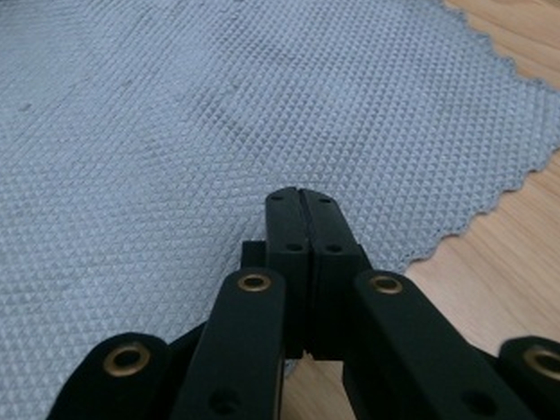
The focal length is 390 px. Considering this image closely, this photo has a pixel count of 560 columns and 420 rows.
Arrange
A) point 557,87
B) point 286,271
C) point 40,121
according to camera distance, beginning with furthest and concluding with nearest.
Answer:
point 557,87, point 40,121, point 286,271

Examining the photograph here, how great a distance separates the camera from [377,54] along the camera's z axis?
0.483 feet

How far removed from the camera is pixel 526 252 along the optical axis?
0.380 feet

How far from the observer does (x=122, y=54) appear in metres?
0.14

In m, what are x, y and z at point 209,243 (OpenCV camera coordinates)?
(-0.018, 0.008, 0.098)

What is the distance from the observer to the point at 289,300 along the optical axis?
0.255 feet

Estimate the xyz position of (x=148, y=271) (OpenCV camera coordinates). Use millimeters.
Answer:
(-32, 15, 94)

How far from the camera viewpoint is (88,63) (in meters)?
0.14

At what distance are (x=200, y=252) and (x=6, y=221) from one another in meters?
0.05

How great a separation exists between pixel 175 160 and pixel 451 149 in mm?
90

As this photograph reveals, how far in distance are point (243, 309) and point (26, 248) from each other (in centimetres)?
6.6

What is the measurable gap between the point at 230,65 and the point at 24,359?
110mm

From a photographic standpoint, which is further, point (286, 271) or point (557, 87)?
point (557, 87)

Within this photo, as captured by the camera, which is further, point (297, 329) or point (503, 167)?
point (503, 167)

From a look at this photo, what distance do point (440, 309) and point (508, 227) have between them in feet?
0.12

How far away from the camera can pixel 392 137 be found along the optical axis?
134mm

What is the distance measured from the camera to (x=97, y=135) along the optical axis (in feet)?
0.39

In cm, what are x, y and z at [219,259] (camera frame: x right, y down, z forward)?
(-1.5, 1.2, 9.6)

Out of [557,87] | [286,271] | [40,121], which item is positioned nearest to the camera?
[286,271]

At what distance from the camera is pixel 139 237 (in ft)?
0.32

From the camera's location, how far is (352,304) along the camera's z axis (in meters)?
0.07

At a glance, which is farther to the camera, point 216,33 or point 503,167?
point 216,33

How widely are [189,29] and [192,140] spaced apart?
0.06 metres
